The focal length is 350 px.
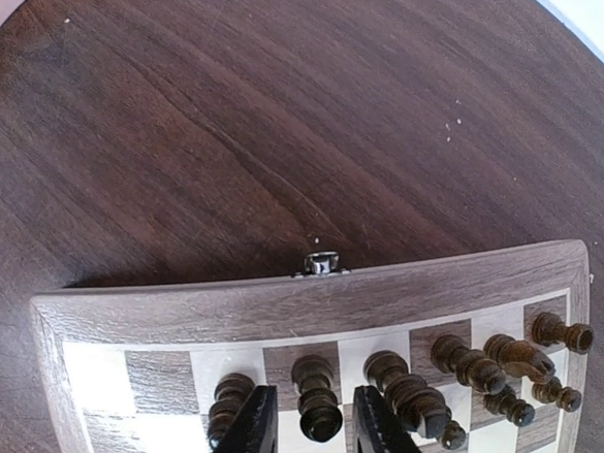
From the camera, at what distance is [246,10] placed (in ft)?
0.553

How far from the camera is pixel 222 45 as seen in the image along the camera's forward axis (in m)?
0.167

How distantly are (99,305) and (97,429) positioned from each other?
6.4 cm

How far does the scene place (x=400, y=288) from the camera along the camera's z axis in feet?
0.460

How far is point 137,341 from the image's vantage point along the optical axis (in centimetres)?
13.3

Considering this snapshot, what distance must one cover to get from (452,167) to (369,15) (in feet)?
0.322

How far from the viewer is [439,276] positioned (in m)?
0.141

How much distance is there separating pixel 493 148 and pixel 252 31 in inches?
5.78

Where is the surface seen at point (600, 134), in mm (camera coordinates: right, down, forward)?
(210, -63, 178)

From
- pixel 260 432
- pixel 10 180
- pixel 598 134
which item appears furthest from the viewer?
pixel 598 134

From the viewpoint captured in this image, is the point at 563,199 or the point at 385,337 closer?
the point at 385,337

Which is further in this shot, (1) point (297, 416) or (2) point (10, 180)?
(2) point (10, 180)

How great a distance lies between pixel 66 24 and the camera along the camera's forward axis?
0.163 metres

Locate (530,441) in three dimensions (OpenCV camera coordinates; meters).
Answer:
(0.123, 0.119, 0.138)

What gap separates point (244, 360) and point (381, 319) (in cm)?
5.9

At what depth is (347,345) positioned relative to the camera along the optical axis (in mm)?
138

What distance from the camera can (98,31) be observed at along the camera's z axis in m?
0.164

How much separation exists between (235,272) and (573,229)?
20.0cm

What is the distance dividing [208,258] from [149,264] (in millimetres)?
30

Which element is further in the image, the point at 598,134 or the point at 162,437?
the point at 598,134

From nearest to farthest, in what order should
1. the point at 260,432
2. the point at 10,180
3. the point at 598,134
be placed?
1. the point at 260,432
2. the point at 10,180
3. the point at 598,134

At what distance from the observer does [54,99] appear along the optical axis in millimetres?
160

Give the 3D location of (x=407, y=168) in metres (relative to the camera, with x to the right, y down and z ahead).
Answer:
(0.052, -0.029, 0.168)
